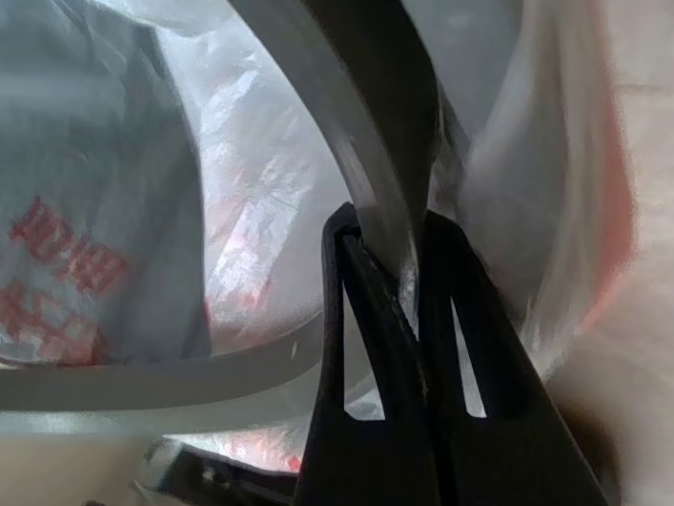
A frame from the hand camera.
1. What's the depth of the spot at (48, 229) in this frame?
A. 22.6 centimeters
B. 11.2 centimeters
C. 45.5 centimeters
A
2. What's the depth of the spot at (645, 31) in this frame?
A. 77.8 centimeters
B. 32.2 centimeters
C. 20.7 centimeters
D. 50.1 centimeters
B
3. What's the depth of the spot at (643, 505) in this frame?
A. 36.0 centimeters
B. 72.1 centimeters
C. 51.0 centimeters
B
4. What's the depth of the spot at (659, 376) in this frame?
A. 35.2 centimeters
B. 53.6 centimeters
B
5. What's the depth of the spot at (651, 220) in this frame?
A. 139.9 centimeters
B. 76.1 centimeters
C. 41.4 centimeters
C
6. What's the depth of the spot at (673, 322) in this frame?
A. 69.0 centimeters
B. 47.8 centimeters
B
